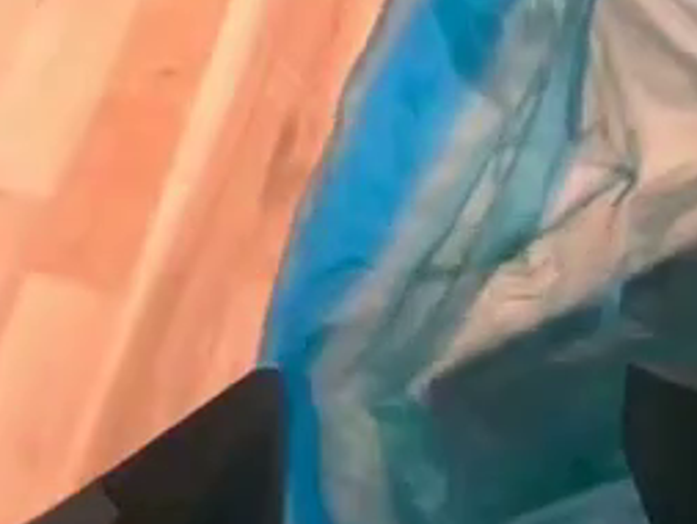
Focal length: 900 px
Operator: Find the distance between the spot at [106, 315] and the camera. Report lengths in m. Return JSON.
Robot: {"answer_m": 0.388}
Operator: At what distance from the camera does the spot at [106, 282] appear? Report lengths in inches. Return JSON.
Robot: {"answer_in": 15.5}
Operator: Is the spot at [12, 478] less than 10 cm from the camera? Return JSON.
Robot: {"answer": false}
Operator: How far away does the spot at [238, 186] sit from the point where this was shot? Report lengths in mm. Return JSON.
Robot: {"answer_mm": 421}
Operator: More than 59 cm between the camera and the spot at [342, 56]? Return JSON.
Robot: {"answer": false}
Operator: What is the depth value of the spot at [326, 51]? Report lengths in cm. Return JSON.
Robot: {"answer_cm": 45.8}
